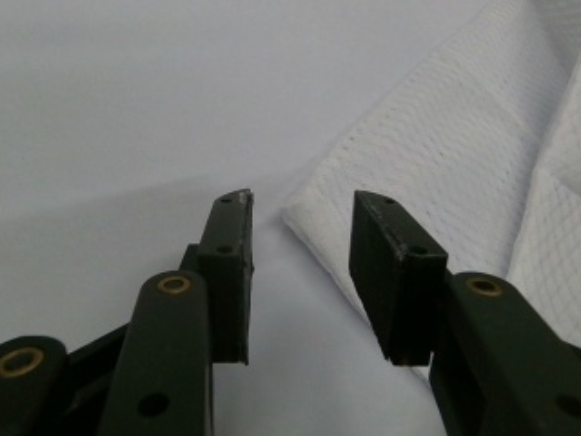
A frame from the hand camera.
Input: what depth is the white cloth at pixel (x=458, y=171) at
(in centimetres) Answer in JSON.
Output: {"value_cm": 17.8}
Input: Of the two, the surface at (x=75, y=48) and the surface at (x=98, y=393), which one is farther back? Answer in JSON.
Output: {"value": "surface at (x=75, y=48)"}
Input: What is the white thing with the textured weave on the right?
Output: a piece of cloth
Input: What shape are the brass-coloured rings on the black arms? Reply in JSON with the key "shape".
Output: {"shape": "round"}
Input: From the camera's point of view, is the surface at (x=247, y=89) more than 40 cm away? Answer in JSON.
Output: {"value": false}
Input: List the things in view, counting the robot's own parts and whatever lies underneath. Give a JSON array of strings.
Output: ["black gripper", "white cloth", "white surface"]
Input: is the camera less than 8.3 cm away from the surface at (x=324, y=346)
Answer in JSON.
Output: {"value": false}
